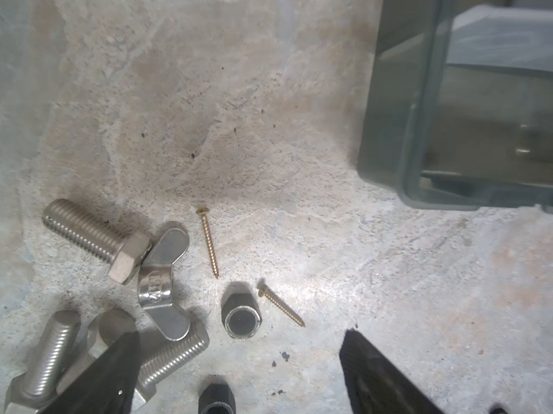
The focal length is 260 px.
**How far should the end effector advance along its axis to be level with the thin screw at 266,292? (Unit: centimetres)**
It's 5.2 centimetres.

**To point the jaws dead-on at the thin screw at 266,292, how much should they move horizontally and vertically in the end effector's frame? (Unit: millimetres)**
It's 16 millimetres to the right and 29 millimetres down.

